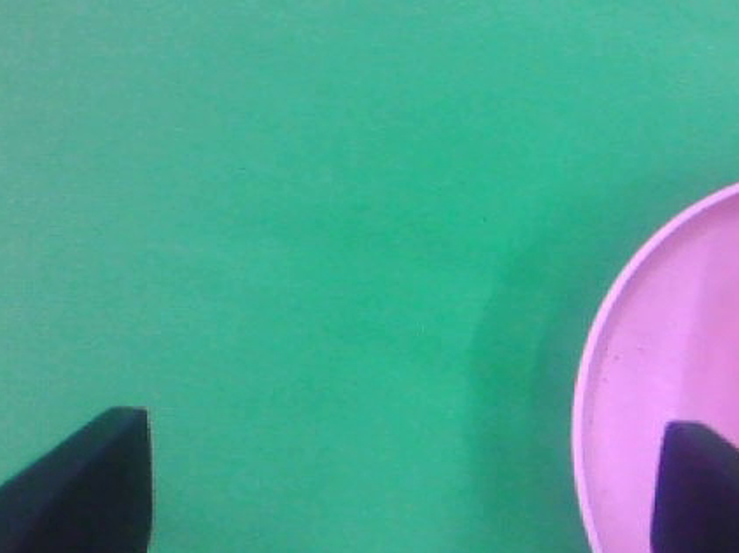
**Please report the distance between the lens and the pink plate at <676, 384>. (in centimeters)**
I'd estimate 30.9 cm.

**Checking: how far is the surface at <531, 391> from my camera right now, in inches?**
The camera is 12.6 in from the surface at <531, 391>.

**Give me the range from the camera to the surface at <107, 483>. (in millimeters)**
Somewhere near 101 mm.

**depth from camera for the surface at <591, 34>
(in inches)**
Depth: 14.4 in.

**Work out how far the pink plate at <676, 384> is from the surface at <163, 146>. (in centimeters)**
The distance is about 21.6 cm.

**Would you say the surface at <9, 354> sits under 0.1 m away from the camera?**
No.

